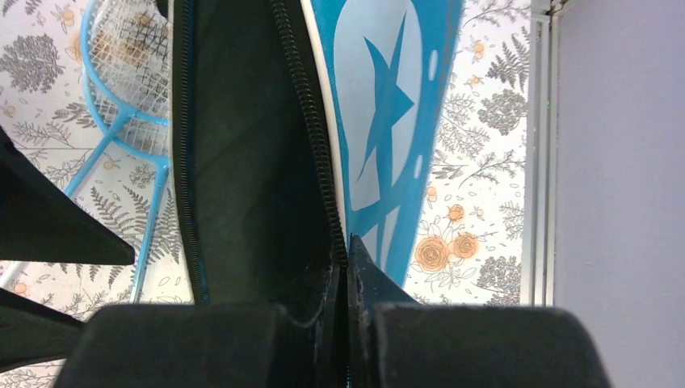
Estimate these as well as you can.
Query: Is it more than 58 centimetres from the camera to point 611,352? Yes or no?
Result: No
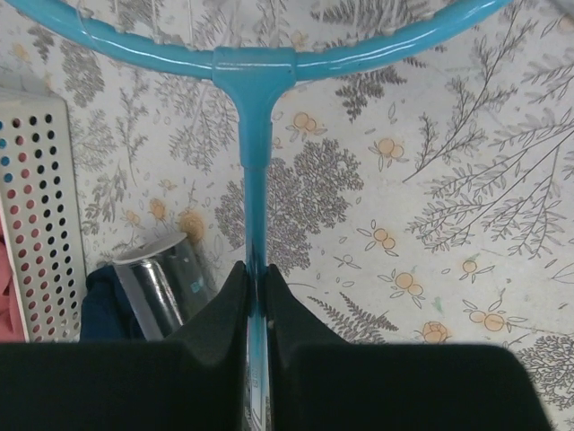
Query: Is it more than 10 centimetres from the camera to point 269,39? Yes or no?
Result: Yes
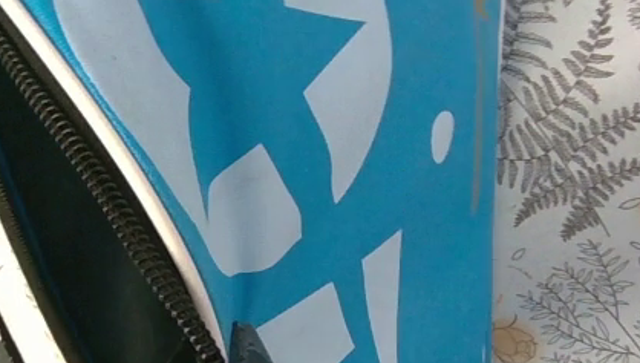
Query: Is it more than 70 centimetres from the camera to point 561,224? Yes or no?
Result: No
